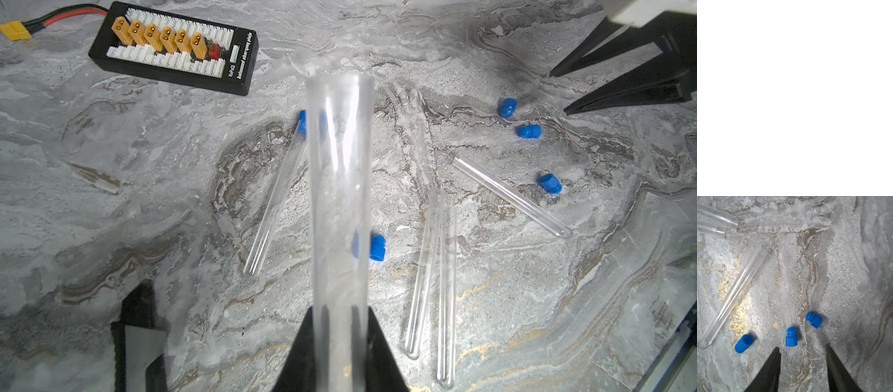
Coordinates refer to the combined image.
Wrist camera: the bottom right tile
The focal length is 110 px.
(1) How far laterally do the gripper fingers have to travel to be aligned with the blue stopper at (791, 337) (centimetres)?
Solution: left: 1.8 centimetres
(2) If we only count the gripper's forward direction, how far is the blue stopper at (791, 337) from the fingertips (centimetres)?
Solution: approx. 4.0 centimetres
